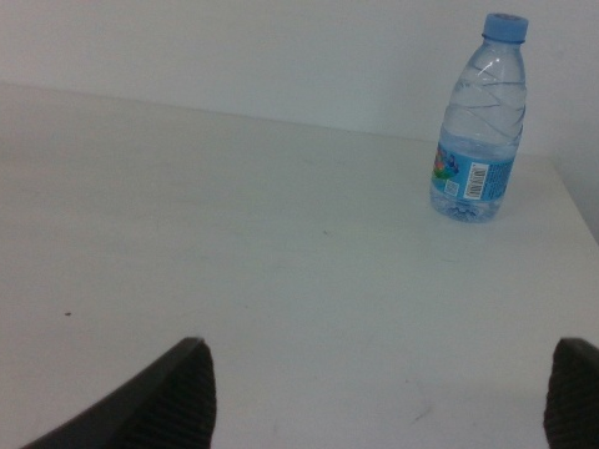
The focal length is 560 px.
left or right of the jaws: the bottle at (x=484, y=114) Pretty sure it's right.
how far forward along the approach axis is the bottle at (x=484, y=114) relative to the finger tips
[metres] Still 0.346m.
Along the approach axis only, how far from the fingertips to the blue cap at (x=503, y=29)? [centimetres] 34.5cm or so.
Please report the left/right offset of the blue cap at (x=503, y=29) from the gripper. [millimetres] Roughly 102mm to the right for the blue cap at (x=503, y=29).
